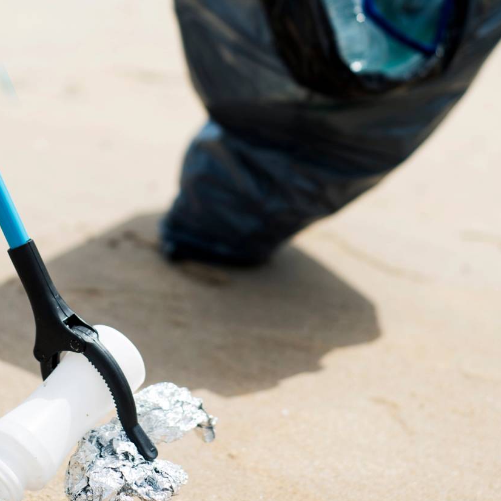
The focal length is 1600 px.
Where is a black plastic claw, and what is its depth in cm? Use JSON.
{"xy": [74, 339], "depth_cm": 113.0}
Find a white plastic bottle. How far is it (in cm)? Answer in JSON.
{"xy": [50, 424], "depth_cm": 109.9}
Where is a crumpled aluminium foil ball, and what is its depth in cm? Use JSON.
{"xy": [123, 464], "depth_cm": 111.6}
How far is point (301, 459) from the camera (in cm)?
125.9
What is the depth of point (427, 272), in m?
1.60
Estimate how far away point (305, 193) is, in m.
1.50
